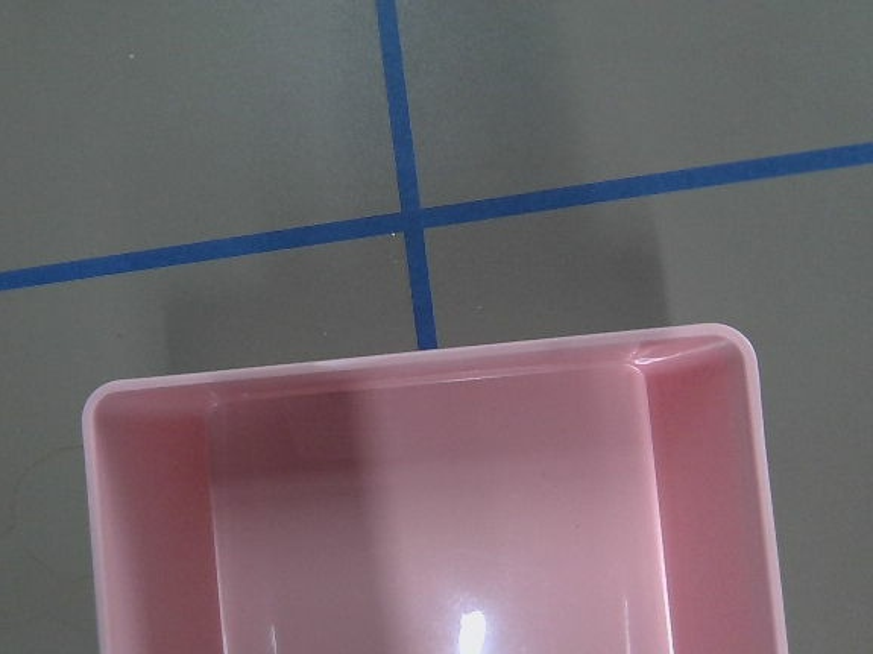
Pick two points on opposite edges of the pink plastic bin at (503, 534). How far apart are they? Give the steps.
True span ≈ 24.5 cm
Edge pixels: (97, 581), (771, 524)
Span in the image = √((771 - 97)² + (581 - 524)²) = 676 px
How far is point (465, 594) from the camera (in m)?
0.349
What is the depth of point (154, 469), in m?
0.308
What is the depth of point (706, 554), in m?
0.294
